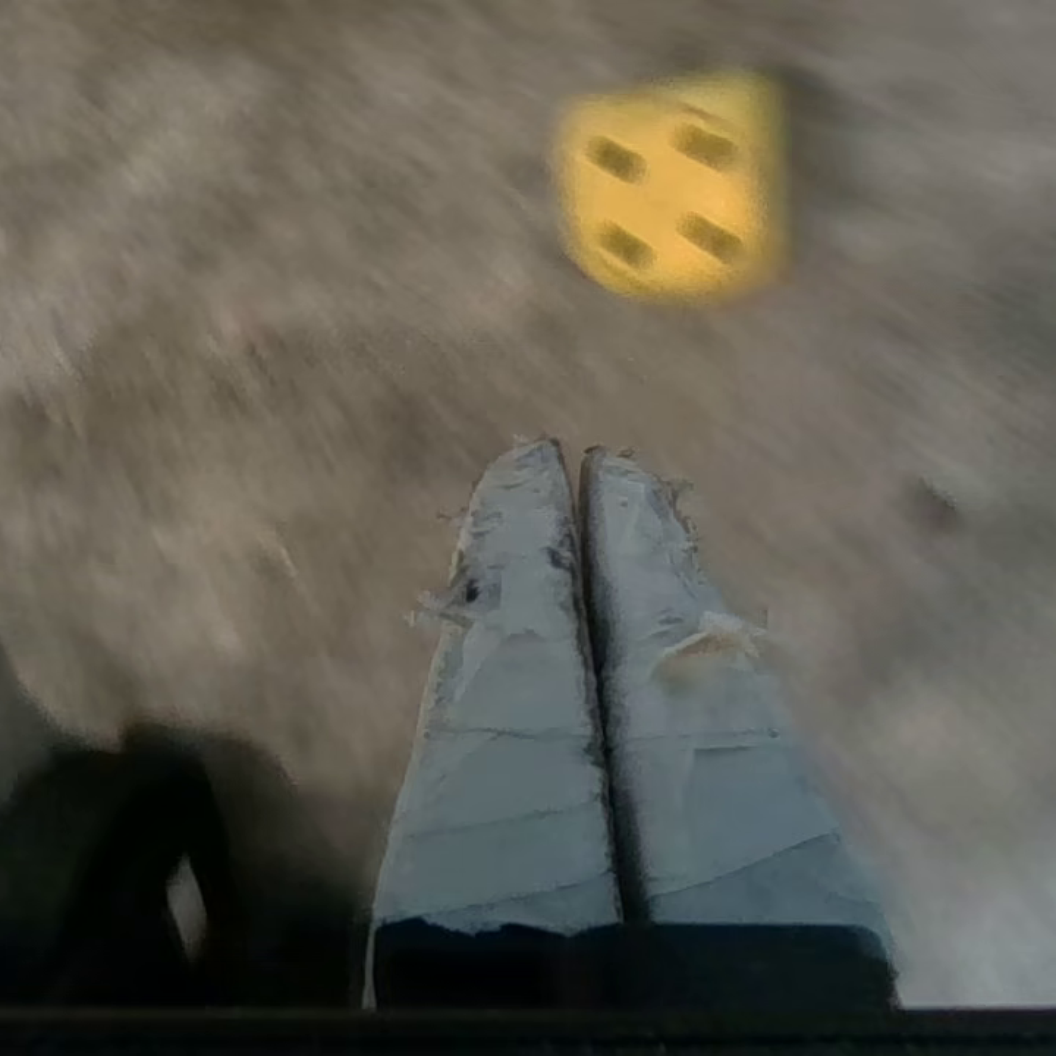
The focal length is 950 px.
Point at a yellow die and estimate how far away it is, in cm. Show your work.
Pixel: (666, 144)
Edges: (562, 193), (780, 182)
Apparent size = sqrt((780 - 562)^2 + (193 - 182)^2) = 218 px
Actual size: about 5.6 cm
Distance = focal length * actual size / apparent size = 950 * 5.6 / 218 = 24.4 cm
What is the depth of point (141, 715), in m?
0.475
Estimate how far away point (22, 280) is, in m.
0.366
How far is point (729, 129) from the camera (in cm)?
23.1
